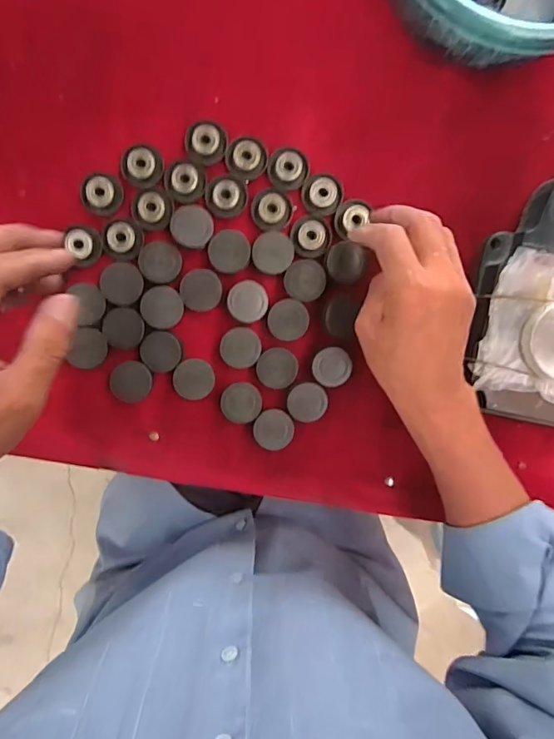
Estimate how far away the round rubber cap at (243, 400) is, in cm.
38.1
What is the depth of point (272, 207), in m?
0.37
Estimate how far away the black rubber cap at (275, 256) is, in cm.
37.2
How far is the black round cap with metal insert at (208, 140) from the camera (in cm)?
36.7
